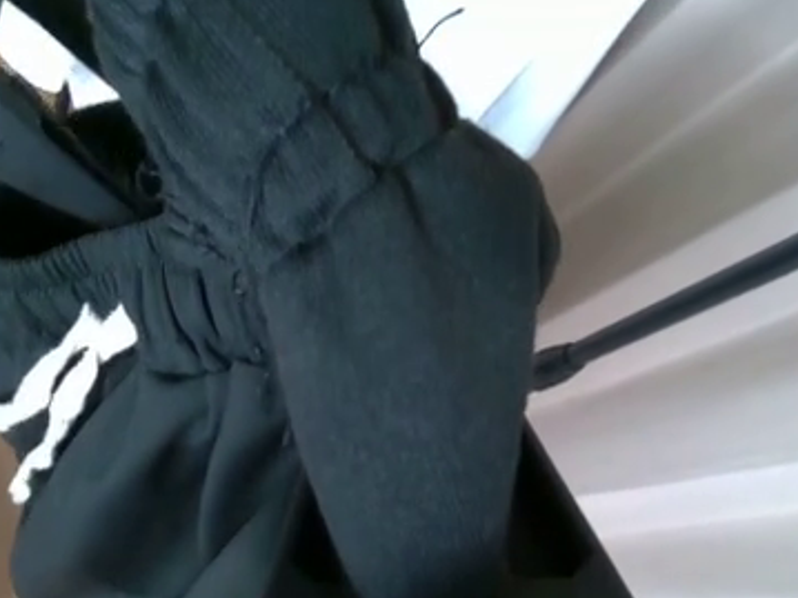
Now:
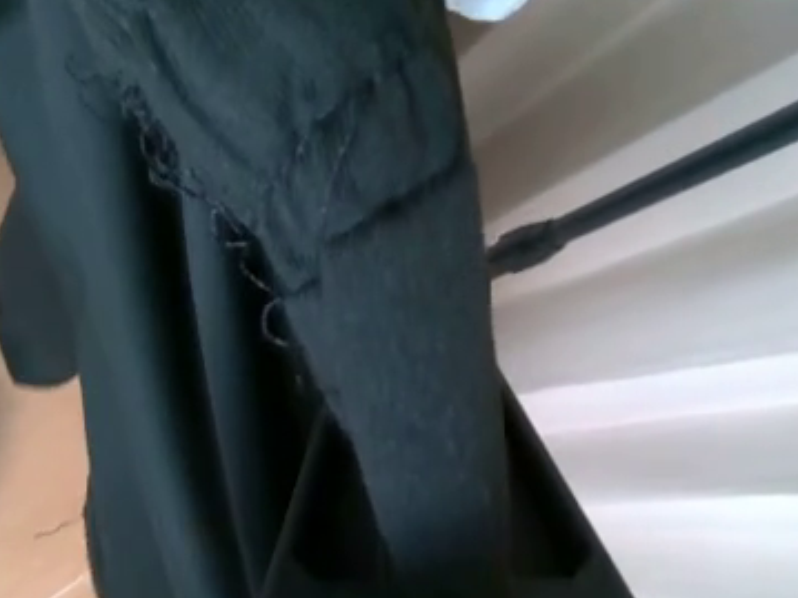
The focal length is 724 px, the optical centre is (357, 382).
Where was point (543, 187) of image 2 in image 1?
[563, 309]
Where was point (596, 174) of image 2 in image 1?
[614, 296]
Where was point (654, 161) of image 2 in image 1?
[667, 284]
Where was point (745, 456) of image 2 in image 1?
[782, 562]
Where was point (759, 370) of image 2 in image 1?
[785, 476]
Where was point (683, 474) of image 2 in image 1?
[722, 581]
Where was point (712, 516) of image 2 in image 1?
out of view
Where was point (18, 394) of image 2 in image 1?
hidden
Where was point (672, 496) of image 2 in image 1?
out of view
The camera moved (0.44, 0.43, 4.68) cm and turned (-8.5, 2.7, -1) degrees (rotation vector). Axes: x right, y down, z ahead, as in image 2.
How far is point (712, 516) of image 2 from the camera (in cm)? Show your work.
Same point in image 1: out of view, so can't triangulate
Depth ≈ 81.7 cm
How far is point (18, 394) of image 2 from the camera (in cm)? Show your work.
Same point in image 1: hidden, so can't triangulate
Depth ≈ 110.6 cm
